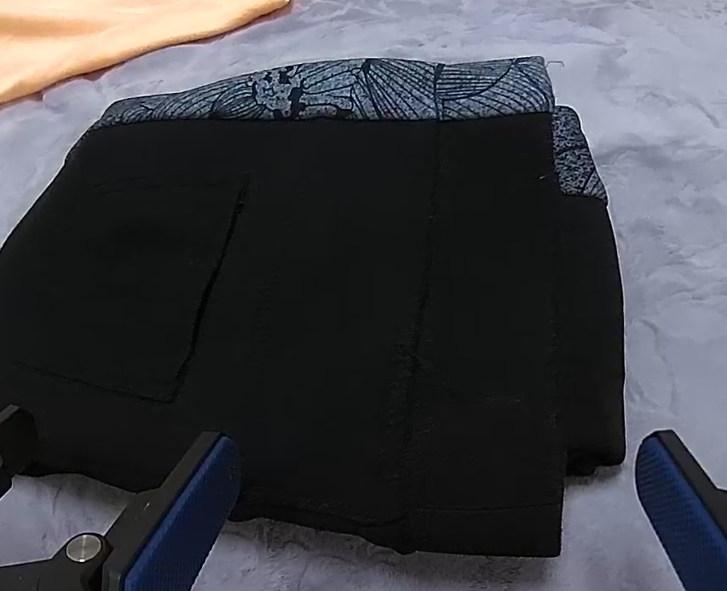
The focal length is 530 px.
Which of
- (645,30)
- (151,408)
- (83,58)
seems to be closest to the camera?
(151,408)

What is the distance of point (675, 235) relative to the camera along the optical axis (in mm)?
209

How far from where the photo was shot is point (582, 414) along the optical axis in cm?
16.3

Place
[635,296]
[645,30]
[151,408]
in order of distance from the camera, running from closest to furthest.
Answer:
[151,408] < [635,296] < [645,30]

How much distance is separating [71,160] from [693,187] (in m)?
0.328

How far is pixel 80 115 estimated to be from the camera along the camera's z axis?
38.8cm

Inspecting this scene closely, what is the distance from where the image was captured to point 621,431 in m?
0.165

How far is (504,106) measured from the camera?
0.189m

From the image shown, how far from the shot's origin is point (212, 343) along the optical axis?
0.177 metres

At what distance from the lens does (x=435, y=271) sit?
0.171m

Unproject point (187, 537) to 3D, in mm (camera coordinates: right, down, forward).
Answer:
(-37, 48, 93)

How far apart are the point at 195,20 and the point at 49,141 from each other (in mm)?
167

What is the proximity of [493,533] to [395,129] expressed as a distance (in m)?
0.154

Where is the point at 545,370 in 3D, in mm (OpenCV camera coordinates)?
(53, 22, 147)

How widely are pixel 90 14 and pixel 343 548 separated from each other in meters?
0.552

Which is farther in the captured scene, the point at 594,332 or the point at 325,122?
the point at 325,122

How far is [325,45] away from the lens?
14.12 inches

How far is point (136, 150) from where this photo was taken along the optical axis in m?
0.235

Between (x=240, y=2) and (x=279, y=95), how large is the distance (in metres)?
0.259

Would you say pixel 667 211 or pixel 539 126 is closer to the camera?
pixel 539 126

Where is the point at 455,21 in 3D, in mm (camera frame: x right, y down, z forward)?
(62, -201, 344)

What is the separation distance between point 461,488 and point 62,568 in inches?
3.96

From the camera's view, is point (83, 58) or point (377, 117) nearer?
point (377, 117)
